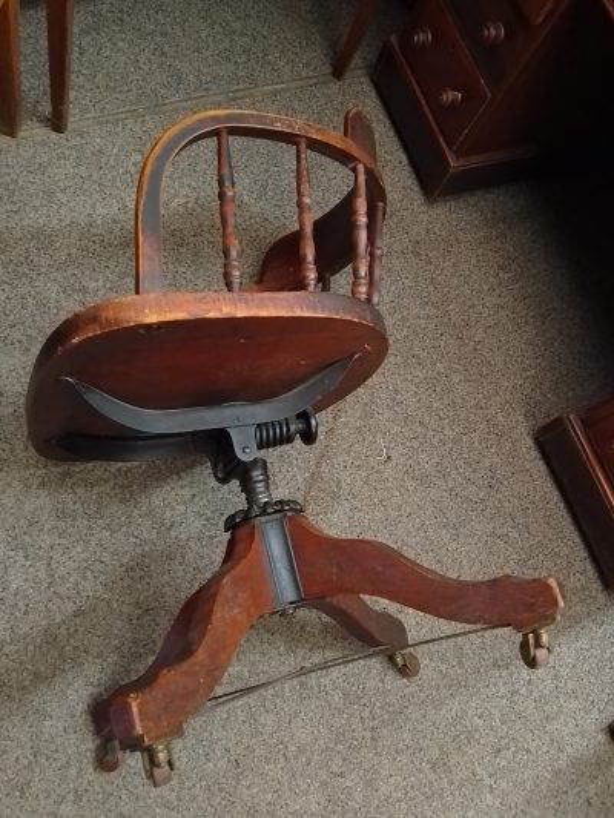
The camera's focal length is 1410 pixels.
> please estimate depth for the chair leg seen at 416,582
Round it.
approx. 171 centimetres
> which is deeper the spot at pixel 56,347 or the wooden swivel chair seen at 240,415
the wooden swivel chair seen at 240,415
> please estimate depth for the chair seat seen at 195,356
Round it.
approx. 153 centimetres
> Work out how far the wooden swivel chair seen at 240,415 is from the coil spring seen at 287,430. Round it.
approx. 7 centimetres
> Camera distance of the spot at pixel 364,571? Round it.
approx. 171 centimetres
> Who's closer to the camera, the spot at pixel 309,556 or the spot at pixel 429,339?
the spot at pixel 309,556
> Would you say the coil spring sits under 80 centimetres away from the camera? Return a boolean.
false
